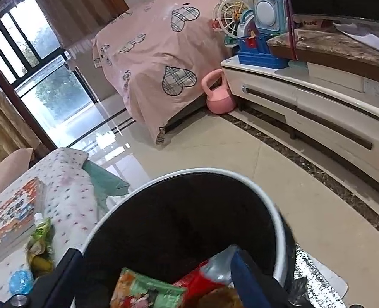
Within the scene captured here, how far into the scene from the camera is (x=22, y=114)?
1913mm

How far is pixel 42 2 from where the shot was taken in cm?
239.5

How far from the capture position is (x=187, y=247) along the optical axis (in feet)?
1.00

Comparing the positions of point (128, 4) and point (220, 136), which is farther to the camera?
point (128, 4)

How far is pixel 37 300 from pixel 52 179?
48.7 cm

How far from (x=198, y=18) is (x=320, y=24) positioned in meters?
0.69

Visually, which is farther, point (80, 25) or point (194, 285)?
point (80, 25)

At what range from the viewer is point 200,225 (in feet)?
0.93

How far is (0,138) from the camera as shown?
1.76m

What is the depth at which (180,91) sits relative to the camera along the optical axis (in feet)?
4.47

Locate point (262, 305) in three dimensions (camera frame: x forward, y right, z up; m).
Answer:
(0.073, 0.030, -0.054)

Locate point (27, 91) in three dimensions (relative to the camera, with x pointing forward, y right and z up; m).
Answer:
(2.986, -2.430, 1.064)

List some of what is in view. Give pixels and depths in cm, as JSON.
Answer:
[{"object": "trash bin", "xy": [280, 229], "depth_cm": 15.2}, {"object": "green wrapper", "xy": [150, 297], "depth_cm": 21.3}]

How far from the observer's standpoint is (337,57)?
552mm

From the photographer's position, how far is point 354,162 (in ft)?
2.18

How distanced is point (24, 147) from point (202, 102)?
5.605 ft

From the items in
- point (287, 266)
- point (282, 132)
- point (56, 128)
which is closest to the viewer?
point (287, 266)

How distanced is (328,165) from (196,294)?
87.2cm
